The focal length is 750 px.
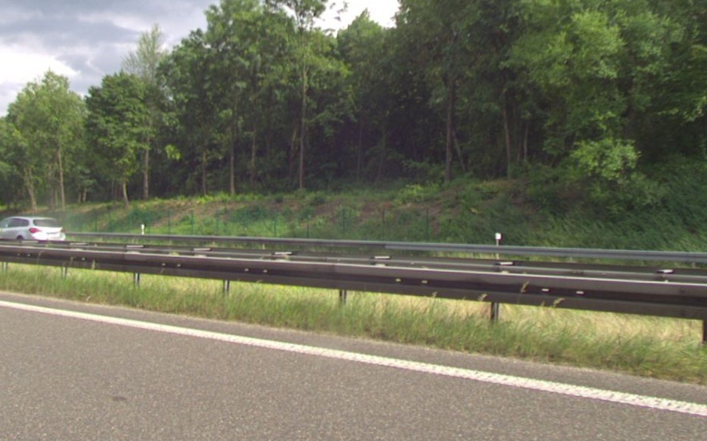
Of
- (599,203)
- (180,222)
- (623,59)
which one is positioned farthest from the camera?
(180,222)

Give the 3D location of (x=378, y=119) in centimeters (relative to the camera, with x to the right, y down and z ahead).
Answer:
(189, -802, 6143)

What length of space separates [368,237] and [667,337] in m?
31.8

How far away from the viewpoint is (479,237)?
34.7m

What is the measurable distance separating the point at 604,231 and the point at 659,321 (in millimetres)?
24605

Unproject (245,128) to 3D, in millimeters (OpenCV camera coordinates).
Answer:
(-9090, -7543, 61996)

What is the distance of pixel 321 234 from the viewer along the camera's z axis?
38.6 m

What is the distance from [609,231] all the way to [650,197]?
78.3 inches

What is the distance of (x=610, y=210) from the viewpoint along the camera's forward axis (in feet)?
107

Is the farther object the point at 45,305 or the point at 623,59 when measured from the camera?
the point at 623,59

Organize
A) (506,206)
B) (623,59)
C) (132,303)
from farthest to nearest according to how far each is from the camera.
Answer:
(506,206)
(623,59)
(132,303)

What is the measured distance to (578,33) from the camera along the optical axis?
1220 inches

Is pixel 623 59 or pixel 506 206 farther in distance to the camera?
pixel 506 206

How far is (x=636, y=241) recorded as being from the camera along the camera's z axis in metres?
30.7

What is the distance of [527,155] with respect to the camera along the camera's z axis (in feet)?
140

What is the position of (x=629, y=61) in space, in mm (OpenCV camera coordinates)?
(10728, -6108, 31001)

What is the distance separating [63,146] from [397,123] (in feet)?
115

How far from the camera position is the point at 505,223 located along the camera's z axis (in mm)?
35457

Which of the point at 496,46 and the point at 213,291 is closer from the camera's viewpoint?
the point at 213,291

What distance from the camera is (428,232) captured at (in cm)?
3716

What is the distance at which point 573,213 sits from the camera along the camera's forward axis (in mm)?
34178

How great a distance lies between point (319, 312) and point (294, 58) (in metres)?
52.6

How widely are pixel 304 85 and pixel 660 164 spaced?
97.4 ft
